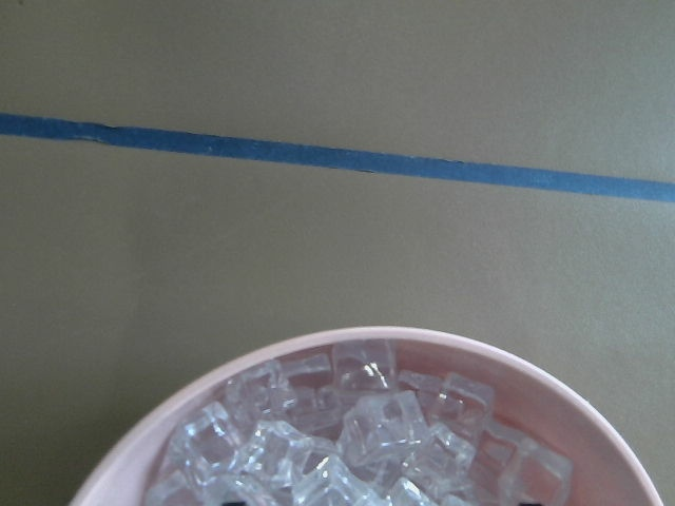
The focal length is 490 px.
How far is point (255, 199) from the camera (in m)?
0.237
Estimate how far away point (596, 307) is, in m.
0.253
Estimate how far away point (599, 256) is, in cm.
25.3
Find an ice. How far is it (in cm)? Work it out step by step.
Pixel: (385, 426)
Edge pixels: (340, 435), (424, 418)
Size in the image = sqrt((424 - 340)**2 + (435 - 418)**2) = 86 px
Physical size ~ 3.3 cm
Distance = focal length * physical size / size in the image = 490 * 3.3 / 86 = 18.8 cm
